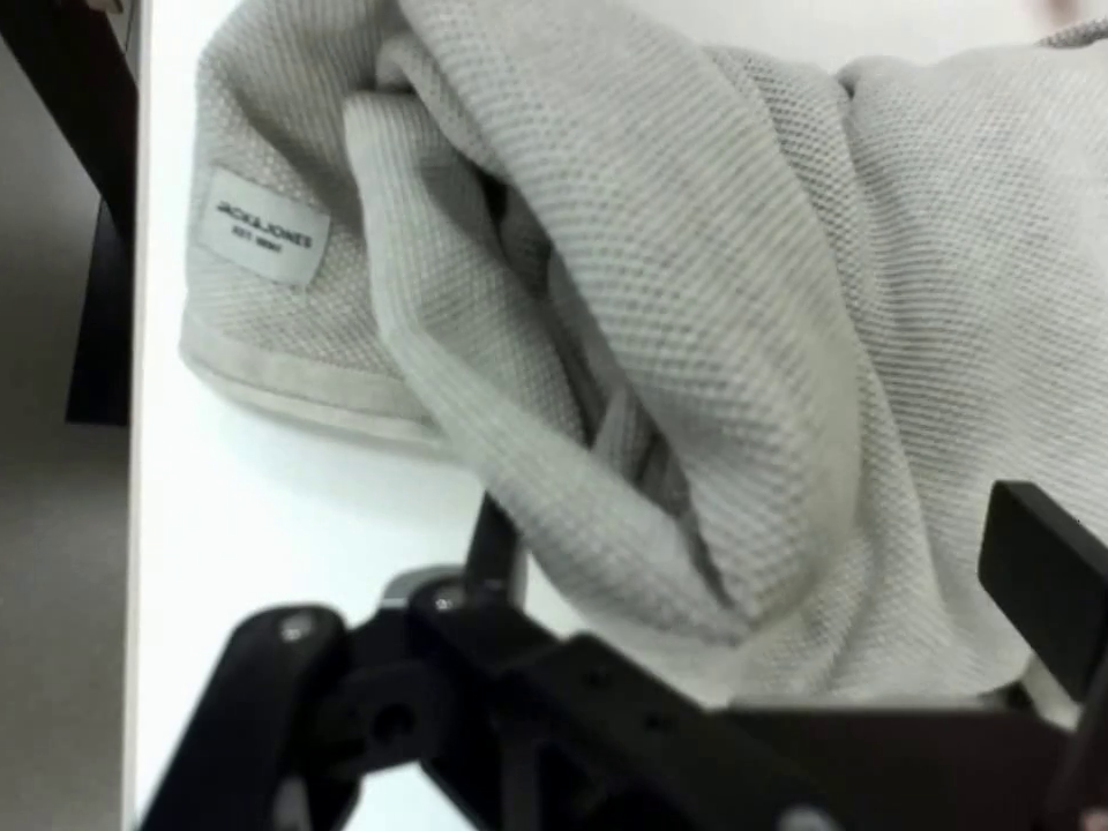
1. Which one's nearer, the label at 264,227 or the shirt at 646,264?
The shirt.
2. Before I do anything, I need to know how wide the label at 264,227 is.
Roughly 0.8 in.
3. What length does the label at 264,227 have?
Roughly 1.2 in.
